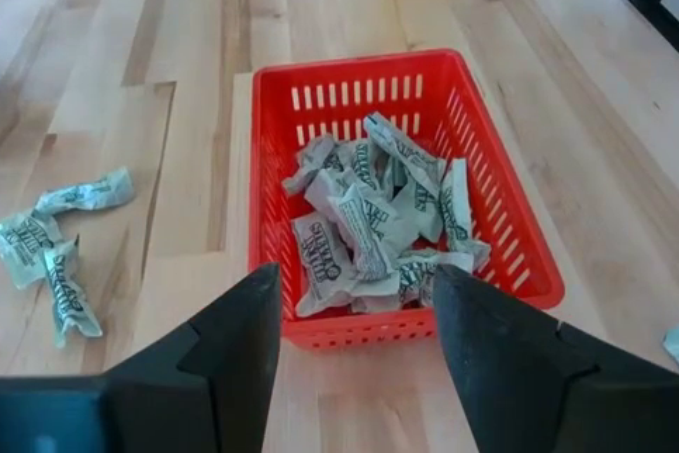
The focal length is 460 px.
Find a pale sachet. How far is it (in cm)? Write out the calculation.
Pixel: (106, 193)
Edges: (41, 212), (130, 183)
Size in the image = √((130 - 41)² + (212 - 183)²) = 94 px
True size ≈ 5.2 cm
Depth = focal length · true size / size in the image = 460 · 5.2 / 94 = 25.4 cm
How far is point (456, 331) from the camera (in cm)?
9.1
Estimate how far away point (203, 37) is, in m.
0.380
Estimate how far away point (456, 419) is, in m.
0.189
